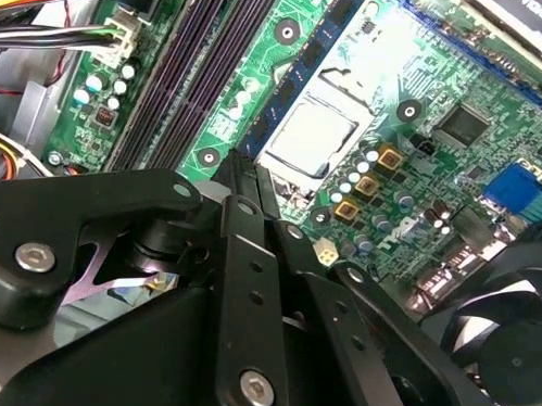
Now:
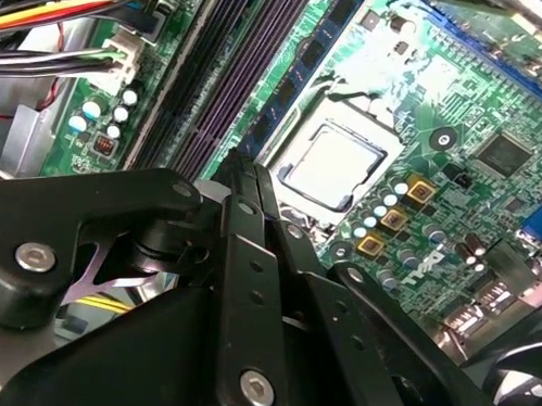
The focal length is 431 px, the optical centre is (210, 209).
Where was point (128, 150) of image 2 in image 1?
[126, 121]
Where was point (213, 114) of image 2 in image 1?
[202, 88]
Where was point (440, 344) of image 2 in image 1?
[413, 305]
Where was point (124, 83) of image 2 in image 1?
[123, 58]
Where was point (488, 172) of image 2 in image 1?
[451, 141]
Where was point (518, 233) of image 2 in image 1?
[480, 199]
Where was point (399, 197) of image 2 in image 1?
[371, 164]
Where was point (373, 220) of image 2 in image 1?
[347, 186]
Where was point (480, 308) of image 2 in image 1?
[449, 271]
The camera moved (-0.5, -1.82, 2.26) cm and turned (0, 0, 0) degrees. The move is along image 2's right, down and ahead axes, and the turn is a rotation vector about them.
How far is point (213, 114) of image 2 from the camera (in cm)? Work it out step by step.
Match in image 1: (202, 88)
Lens distortion: small
Without the rotation = (202, 88) rotated by (0, 0, 0) degrees = (202, 88)
Shift in y = 88 - 114 = -26 px
Pixels from centre = 88 - 209 = -121 px
Depth = (focal length × move down - pixels from centre × move ahead) / shift = (431 × (-1.82) - (-121) × 2.26) / (-26) = (-784.42 - (-273.46)) / (-26) = -510.96 / (-26) = 19.7 cm
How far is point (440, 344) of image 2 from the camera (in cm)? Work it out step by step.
Match in image 1: (413, 305)
Lens distortion: small
Without the rotation = (413, 305) rotated by (0, 0, 0) degrees = (413, 305)
Shift in y = 305 - 344 = -39 px
Pixels from centre = 305 - 209 = 96 px
Depth = (focal length × move down - pixels from centre × move ahead) / shift = (431 × (-1.82) - 96 × 2.26) / (-39) = (-784.42 - 216.96) / (-39) = -1001.38 / (-39) = 25.7 cm
